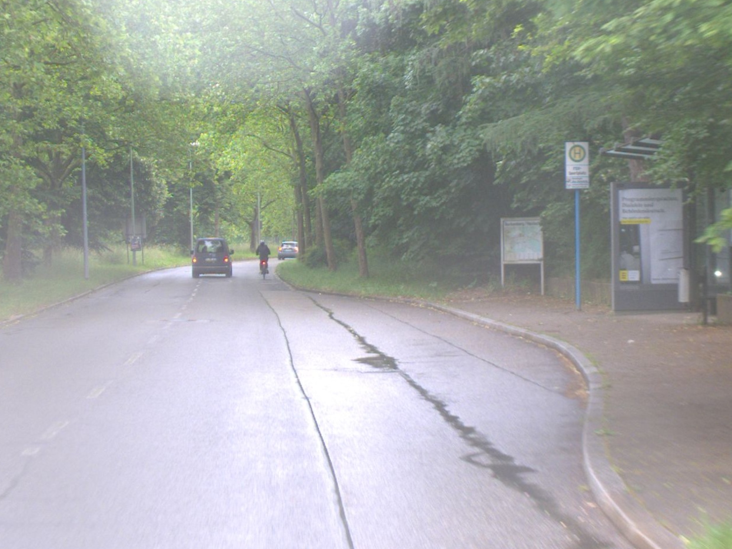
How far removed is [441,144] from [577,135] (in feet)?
32.9

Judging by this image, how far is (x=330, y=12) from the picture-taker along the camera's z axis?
7348 centimetres

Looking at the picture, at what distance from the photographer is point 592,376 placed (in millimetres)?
23158

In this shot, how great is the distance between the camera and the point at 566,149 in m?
43.3

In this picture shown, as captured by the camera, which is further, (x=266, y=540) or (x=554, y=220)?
(x=554, y=220)

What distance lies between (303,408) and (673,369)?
542 cm

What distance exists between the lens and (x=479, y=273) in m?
54.9

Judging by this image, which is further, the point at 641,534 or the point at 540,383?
the point at 540,383

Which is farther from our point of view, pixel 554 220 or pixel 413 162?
pixel 413 162

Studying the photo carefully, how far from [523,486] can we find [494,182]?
122 ft

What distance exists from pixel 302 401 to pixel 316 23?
4451 centimetres

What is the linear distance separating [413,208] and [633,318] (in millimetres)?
25417

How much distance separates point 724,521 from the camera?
10864 millimetres

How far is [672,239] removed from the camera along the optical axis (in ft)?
120

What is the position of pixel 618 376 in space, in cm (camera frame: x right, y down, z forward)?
(271, 109, 2182)

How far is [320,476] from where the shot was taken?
547 inches

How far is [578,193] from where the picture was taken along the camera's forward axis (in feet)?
142

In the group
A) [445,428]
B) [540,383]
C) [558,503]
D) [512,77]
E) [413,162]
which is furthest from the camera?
[413,162]

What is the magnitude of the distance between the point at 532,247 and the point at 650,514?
39352 mm

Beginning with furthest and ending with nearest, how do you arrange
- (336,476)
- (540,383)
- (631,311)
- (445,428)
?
(631,311)
(540,383)
(445,428)
(336,476)

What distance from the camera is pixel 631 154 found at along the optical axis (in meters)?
36.6

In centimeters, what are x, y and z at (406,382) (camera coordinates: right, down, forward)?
(46, 122, 2300)

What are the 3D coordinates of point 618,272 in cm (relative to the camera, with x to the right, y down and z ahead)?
(543, -4, 4366)
